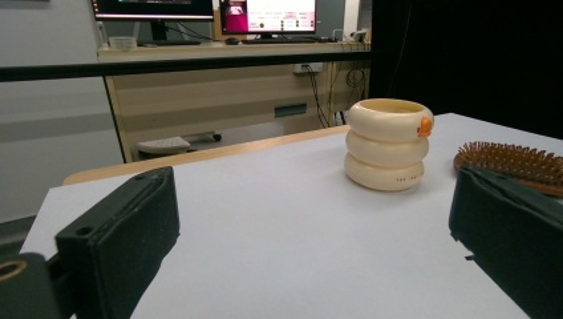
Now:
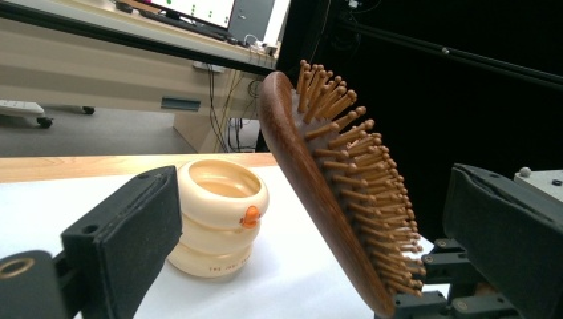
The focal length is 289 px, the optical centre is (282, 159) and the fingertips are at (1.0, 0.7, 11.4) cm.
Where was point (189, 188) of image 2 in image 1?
[366, 113]
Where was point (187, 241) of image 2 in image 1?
[371, 159]
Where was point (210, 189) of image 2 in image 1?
[384, 110]
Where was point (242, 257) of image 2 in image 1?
[420, 170]
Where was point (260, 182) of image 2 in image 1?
[421, 106]
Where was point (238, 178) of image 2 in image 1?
[401, 104]
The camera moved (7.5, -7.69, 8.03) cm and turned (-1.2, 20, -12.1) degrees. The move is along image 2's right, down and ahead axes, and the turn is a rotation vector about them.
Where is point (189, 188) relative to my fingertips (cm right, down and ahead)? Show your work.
In image 1: (366, 113)
Lens distortion: small
With the camera's turn undone = (366, 113) rotated by (1.2, -20, 12.1) degrees = (272, 116)
Shift in x = 272 - 189 = 83 px
Pixels from centre = 272 - 282 = -10 px
Depth = (focal length * move right - pixels from centre * move ahead) / shift = (289 * 7.5 - (-10) * 8.03) / 83 = (2167.5 - (-80.3)) / 83 = 2247.8 / 83 = 27.1 cm
Right of the camera = (x - centre x) * depth / focal length = (189 - 282) * 27.1 / 289 = -8.7 cm
Down from the camera = (y - centre y) * depth / focal length = (188 - 159) * 27.1 / 289 = 2.7 cm
From the fingertips = (right, down, depth) - fingertips = (-8.7, 2.7, 27.1) - (1.0, 0.7, 11.4) = (-9.7, 2.0, 15.7) cm
If I closed now, would that point be between the fingertips? no
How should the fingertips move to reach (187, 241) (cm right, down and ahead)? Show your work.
In image 1: (371, 159)
Lens distortion: small
With the camera's turn undone = (371, 159) rotated by (1.2, -20, 12.1) degrees = (267, 160)
Shift in y = 160 - 241 = -81 px
Pixels from centre = 160 - 159 = 1 px
Depth = (focal length * move down - pixels from centre * move ahead) / shift = (289 * (-7.69) - 1 * 8.03) / (-81) = (-2222.41 - 8.03) / (-81) = -2230.44 / (-81) = 27.5 cm
Right of the camera = (x - centre x) * depth / focal length = (187 - 282) * 27.5 / 289 = -9.0 cm
Down from the camera = (y - centre y) * depth / focal length = (241 - 159) * 27.5 / 289 = 7.8 cm
From the fingertips = (right, down, depth) - fingertips = (-9.0, 7.8, 27.5) - (1.0, 0.7, 11.4) = (-10.0, 7.1, 16.1) cm
If I closed now, would that point be between the fingertips? no
